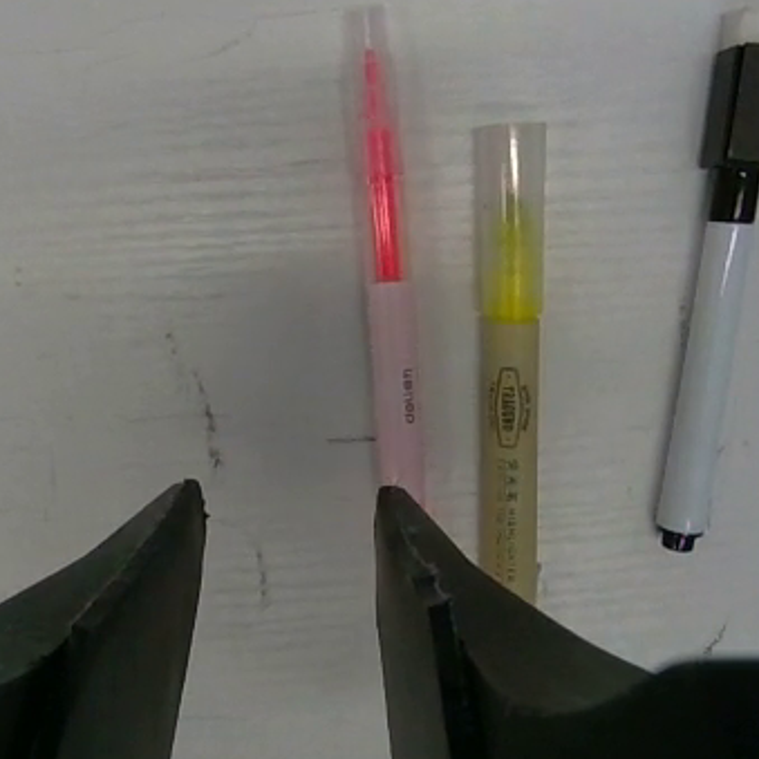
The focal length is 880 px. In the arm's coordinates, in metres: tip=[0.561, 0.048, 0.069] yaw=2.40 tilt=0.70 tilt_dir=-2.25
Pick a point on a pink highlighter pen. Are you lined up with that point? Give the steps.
Pink highlighter pen: pixel (379, 171)
Going straight down, the gripper lands at: (306, 443)
Offset right in the image ≈ 0.015 m
Offset up in the image ≈ 0.060 m
Image right, in the arm's axes = (cos(yaw), sin(yaw)) = (cos(2.40), sin(2.40)) = (-0.737, 0.675)
Image up, in the arm's axes = (-sin(yaw), cos(yaw)) = (-0.675, -0.737)
Move = offset right × image right + offset up × image up = 0.015 × (-0.737, 0.675) + 0.060 × (-0.675, -0.737) = (-0.052, -0.034) m
New position = tip + move = (0.561, 0.048) + (-0.052, -0.034) = (0.509, 0.014) m
Length of the move = √((-0.052)² + (-0.034)²) = 0.062 m
Lined up (within 0.02 m)? 0.062 ≥ 0.02, so no
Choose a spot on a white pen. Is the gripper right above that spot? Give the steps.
White pen: pixel (757, 61)
Going straight down, the gripper lands at: (306, 443)
Offset right in the image ≈ 0.086 m
Offset up in the image ≈ 0.080 m
Image right, in the arm's axes = (cos(yaw), sin(yaw)) = (cos(2.40), sin(2.40)) = (-0.737, 0.675)
Image up, in the arm's axes = (-sin(yaw), cos(yaw)) = (-0.675, -0.737)
Move = offset right × image right + offset up × image up = 0.086 × (-0.737, 0.675) + 0.080 × (-0.675, -0.737) = (-0.117, -0.001) m
New position = tip + move = (0.561, 0.048) + (-0.117, -0.001) = (0.444, 0.047) m
Length of the move = √((-0.117)² + (-0.001)²) = 0.117 m
Lined up (within 0.02 m)? 0.117 ≥ 0.02, so no
